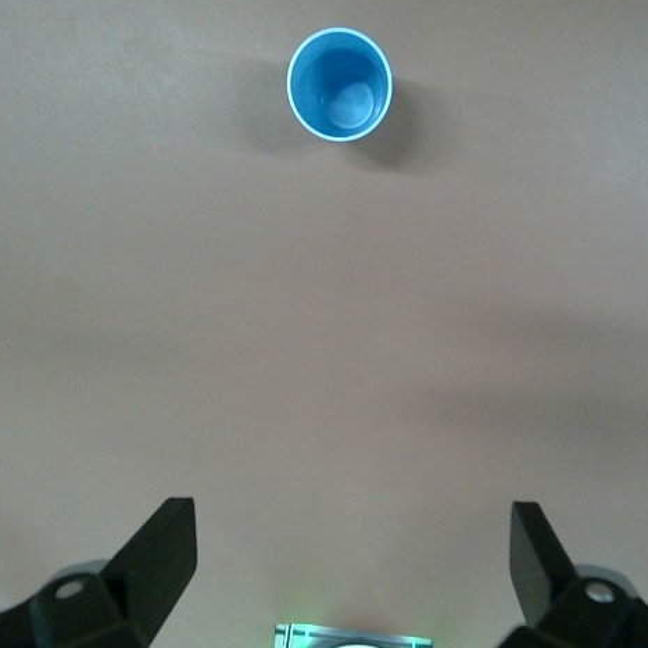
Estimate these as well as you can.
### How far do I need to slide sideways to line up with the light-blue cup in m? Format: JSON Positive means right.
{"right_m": -0.034}

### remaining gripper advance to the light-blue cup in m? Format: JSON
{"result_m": 0.343}

